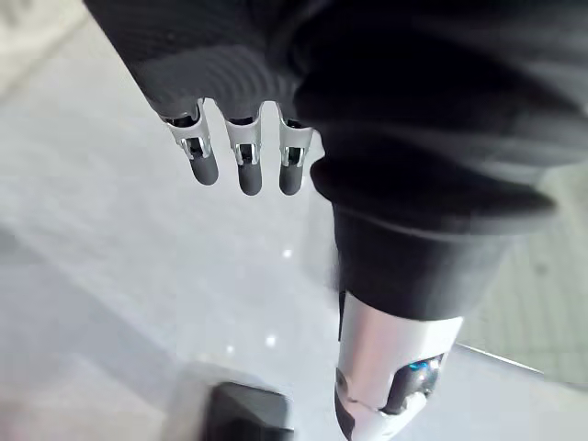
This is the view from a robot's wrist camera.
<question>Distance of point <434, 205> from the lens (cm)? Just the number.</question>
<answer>5.6</answer>
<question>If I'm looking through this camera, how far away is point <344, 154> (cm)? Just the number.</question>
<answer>6.4</answer>
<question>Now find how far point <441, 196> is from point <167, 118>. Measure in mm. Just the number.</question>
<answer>108</answer>
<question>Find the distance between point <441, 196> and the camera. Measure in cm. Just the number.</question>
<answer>5.6</answer>
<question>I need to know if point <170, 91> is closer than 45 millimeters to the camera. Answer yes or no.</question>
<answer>No.</answer>
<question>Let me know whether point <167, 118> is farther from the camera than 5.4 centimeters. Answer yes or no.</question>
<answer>Yes.</answer>
